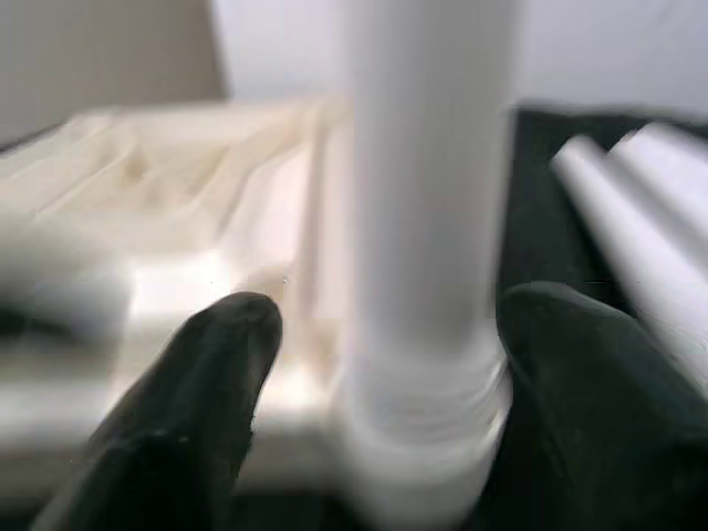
The distance between the lens and the spot at pixel (505, 310) is 9.5 cm.
The spot at pixel (644, 282) is more remote from the camera than the spot at pixel (343, 509) by 10.0 cm.
The spot at pixel (601, 232) has a depth from the camera of 27.2 cm.
Looking through the camera, the spot at pixel (611, 229) is about 27.1 cm away.
The distance between the camera and the spot at pixel (260, 349) comes out to 8.3 cm.
